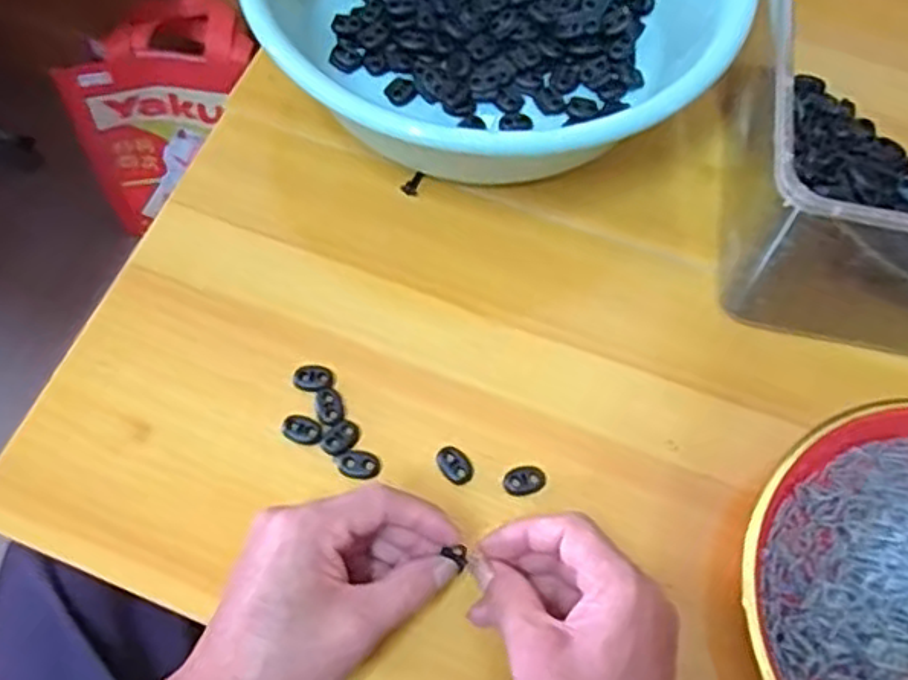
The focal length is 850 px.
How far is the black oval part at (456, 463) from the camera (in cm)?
46.2
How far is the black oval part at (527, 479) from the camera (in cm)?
45.9
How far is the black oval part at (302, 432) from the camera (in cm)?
47.0
